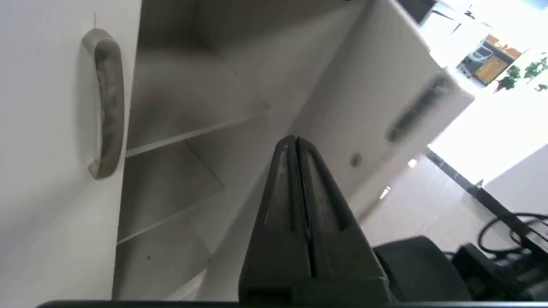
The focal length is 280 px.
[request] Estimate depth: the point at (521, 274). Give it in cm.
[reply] around 31 centimeters
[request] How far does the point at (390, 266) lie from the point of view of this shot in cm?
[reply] around 30 centimeters
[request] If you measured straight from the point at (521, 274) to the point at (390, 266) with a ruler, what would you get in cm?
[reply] around 15 centimeters
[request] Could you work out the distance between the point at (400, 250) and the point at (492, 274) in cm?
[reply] around 10 centimeters
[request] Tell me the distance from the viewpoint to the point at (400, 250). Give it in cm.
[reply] around 32 centimeters
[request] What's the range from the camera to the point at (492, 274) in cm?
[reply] around 30 centimeters
